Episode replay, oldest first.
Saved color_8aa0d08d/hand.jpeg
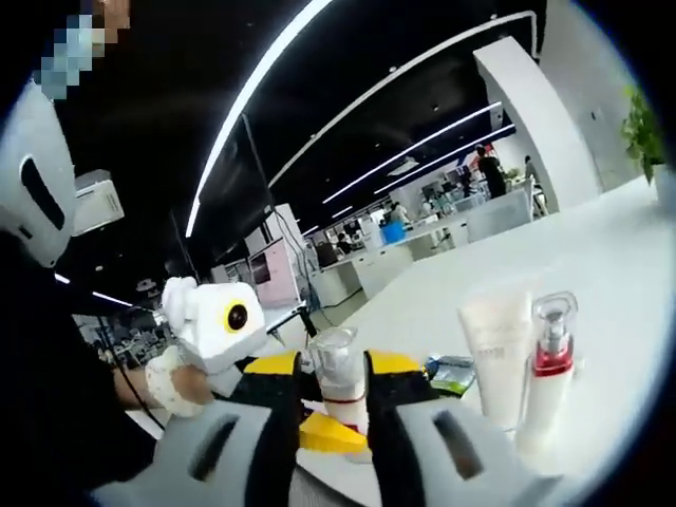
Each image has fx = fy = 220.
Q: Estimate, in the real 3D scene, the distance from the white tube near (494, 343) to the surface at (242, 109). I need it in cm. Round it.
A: About 227 centimetres
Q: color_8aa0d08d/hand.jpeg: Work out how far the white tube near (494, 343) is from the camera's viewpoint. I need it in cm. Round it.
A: About 12 centimetres
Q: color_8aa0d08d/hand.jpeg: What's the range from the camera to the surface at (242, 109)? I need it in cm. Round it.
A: About 162 centimetres
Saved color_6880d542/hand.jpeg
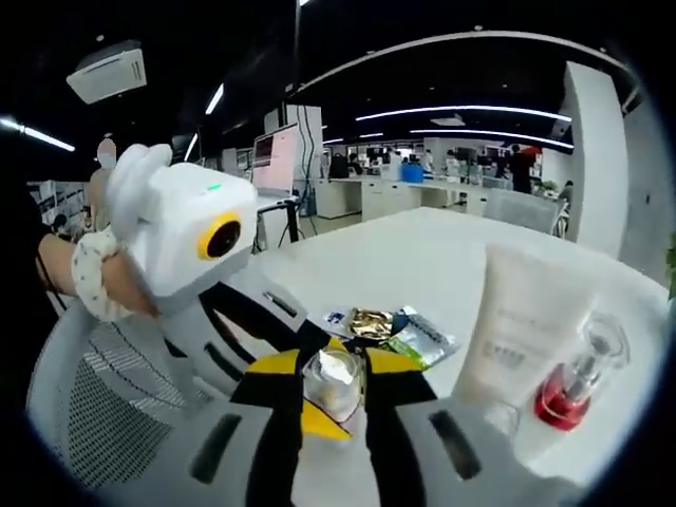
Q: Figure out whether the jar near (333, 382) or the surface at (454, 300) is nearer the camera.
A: The jar near (333, 382)
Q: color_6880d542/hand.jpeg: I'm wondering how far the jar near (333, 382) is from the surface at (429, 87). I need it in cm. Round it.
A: About 458 centimetres
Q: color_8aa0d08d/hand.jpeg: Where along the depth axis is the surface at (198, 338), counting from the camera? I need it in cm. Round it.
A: About 13 centimetres
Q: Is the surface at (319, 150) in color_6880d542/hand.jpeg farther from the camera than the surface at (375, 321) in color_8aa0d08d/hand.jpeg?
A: Yes
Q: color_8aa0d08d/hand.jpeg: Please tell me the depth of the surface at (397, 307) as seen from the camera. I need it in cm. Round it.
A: About 70 centimetres
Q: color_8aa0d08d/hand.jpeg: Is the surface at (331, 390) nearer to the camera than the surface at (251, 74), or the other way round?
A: The surface at (331, 390)
